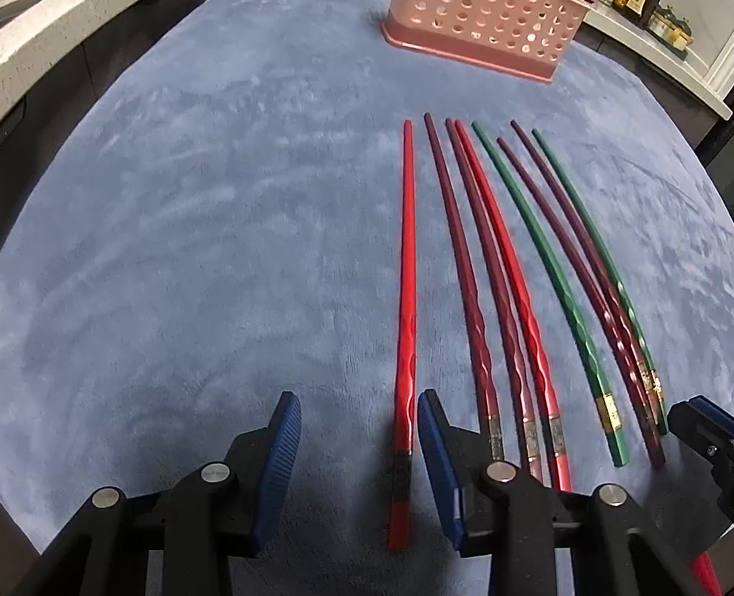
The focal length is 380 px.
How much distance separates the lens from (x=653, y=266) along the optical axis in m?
0.225

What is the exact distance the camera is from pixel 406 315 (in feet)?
0.552

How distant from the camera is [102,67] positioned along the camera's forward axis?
0.274 m

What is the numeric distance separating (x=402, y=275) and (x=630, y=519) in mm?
141

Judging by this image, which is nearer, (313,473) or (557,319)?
(313,473)

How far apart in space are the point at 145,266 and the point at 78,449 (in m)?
0.090

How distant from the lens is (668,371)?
0.184 metres

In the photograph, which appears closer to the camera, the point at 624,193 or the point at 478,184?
the point at 478,184

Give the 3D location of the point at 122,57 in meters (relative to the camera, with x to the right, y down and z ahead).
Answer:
(-0.276, -0.275, 0.304)

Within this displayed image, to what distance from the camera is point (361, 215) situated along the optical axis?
19.2 cm

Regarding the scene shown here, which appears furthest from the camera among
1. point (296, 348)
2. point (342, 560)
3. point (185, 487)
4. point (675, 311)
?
point (675, 311)

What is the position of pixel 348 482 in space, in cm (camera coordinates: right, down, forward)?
(-0.7, 7.0, 13.3)

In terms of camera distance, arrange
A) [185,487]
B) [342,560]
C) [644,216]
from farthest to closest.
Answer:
[644,216], [342,560], [185,487]

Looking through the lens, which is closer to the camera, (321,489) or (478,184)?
(321,489)

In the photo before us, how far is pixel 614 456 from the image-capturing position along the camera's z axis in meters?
0.152

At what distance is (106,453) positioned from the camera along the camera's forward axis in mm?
118

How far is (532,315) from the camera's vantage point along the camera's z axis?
17.9cm

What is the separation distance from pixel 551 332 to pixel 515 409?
0.049m

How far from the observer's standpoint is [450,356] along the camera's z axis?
0.165m

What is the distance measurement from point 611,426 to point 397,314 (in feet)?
0.410

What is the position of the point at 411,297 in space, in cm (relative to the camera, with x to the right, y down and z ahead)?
(2.0, 0.0, 17.3)

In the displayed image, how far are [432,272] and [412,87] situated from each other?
0.557 feet
